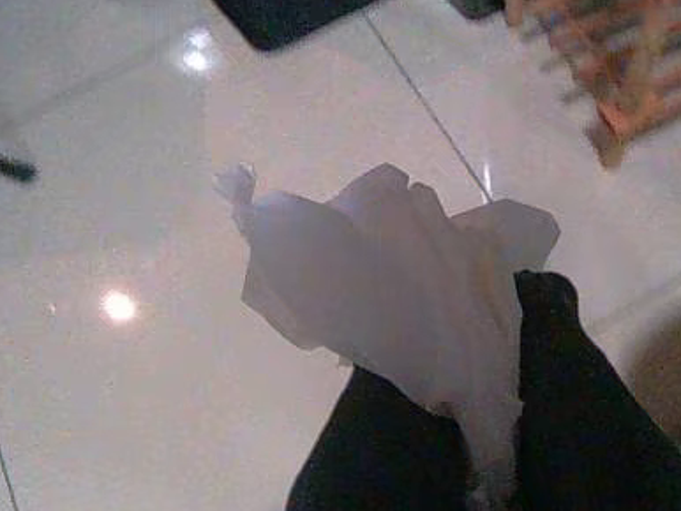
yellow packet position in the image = No yellow packet in this image.
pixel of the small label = Small label not found.
the crumpled white tissue located at column 385, row 279 distance from viewpoint (inches) = 2.9
depth reading for the spot at pixel column 55, row 300 (inches) = 32.4
